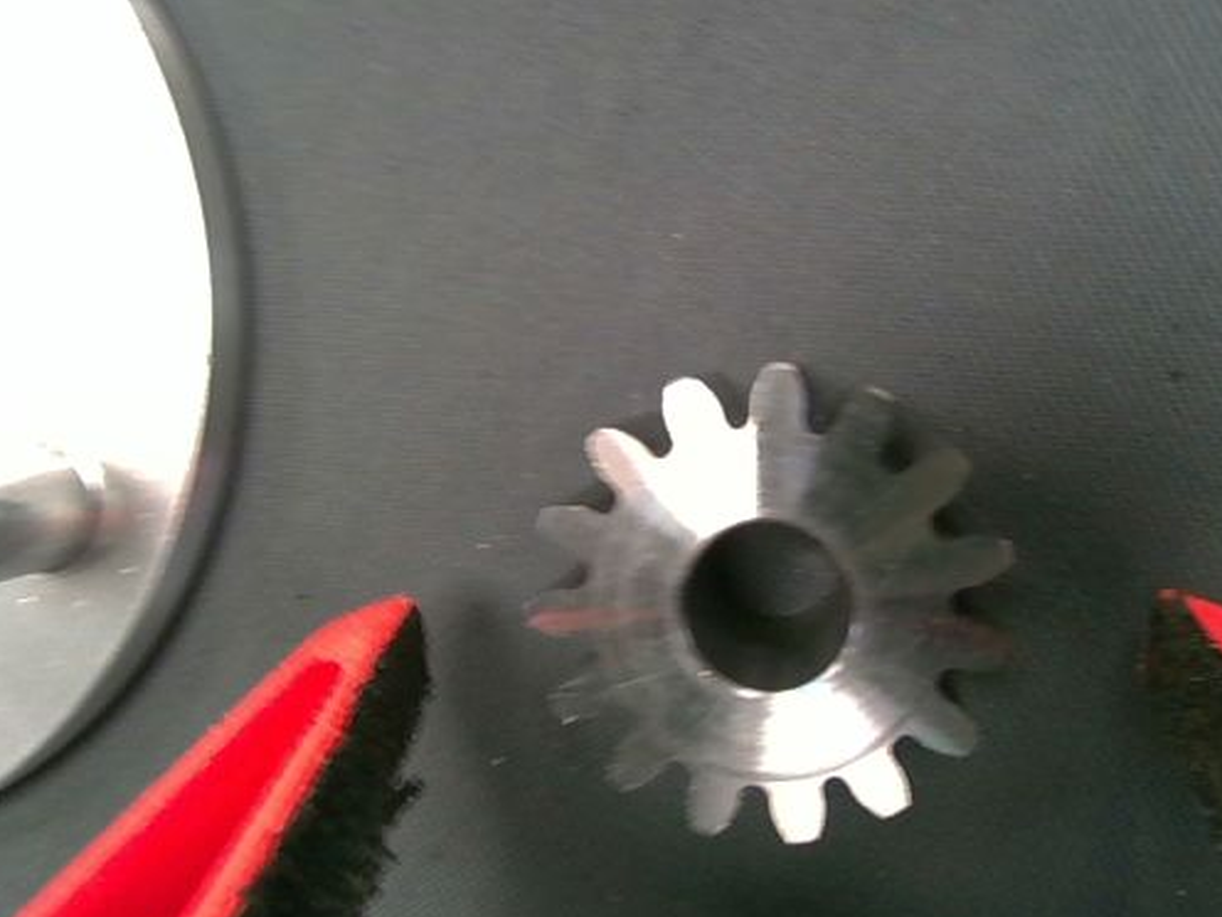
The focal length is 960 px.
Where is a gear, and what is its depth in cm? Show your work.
Location: (760, 607)
Opposite edges: (749, 785), (794, 369)
Size in pixels = sqrt((794 - 749)**2 + (785 - 369)**2) = 418 px
Physical size ~ 3.9 cm
Distance = focal length * physical size / size in pixels = 960 * 3.9 / 418 = 9.0 cm
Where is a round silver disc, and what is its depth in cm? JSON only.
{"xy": [70, 262], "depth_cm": 10.5}
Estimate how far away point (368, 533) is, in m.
0.111
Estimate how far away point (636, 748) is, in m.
0.090
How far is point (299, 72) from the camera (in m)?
0.108
